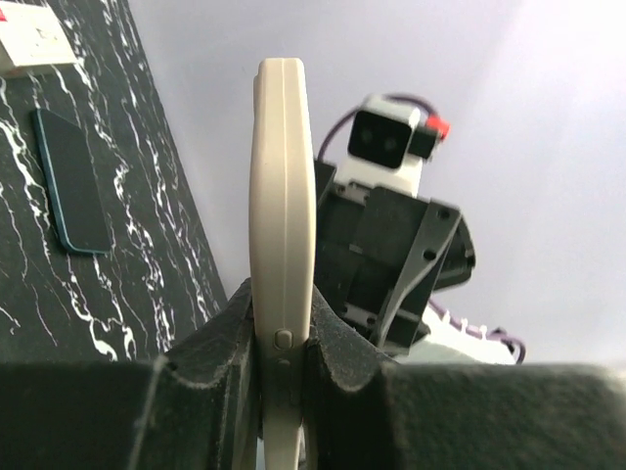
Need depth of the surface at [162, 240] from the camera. From where the picture was taken, the surface at [162, 240] is about 22.8 inches away.
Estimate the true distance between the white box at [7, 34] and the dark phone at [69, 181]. As the crow flies, the white box at [7, 34] to the dark phone at [69, 181] is 5.2 inches.
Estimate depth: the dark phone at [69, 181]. The camera is separated from the dark phone at [69, 181] by 15.8 inches.
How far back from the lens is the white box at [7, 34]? The depth of the white box at [7, 34] is 13.1 inches.
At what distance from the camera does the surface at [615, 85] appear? From where the picture was taken, the surface at [615, 85] is about 28.0 inches away.
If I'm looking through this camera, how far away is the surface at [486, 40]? The distance between the camera and the surface at [486, 40] comes out to 28.3 inches.
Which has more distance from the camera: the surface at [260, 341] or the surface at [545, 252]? In terms of distance to the camera, between the surface at [545, 252] and the surface at [260, 341] the larger belongs to the surface at [545, 252].
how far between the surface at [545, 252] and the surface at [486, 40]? A string stretched from the surface at [545, 252] to the surface at [486, 40] would measure 14.8 inches.
